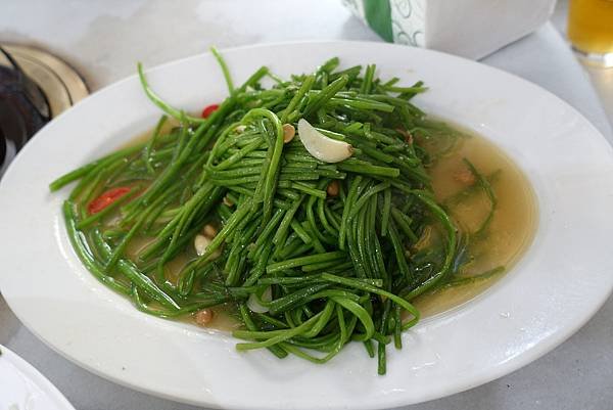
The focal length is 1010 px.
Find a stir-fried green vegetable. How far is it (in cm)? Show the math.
Location: (277, 215)
Endpoints: (65, 212), (488, 218)
Size in the image = √((488 - 65)² + (218 - 212)²) = 423 px
Physical size ≈ 18.6 cm
Depth = focal length · physical size / size in the image = 1010 · 18.6 / 423 = 44.4 cm
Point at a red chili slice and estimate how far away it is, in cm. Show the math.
Location: (106, 198)
Endpoints: (88, 210), (128, 187)
Size in the image = √((128 - 88)² + (210 - 187)²) = 46 px
Physical size ≈ 2.2 cm
Depth = focal length · physical size / size in the image = 1010 · 2.2 / 46 = 48.3 cm
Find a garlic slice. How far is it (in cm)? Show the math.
Location: (323, 144)
Endpoints: (298, 130), (347, 157)
Size in the image = √((347 - 298)² + (157 - 130)²) = 56 px
Physical size ≈ 2.4 cm
Depth = focal length · physical size / size in the image = 1010 · 2.4 / 56 = 43.3 cm
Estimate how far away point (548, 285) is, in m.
0.404
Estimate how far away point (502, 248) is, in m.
0.442
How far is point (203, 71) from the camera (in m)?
0.532
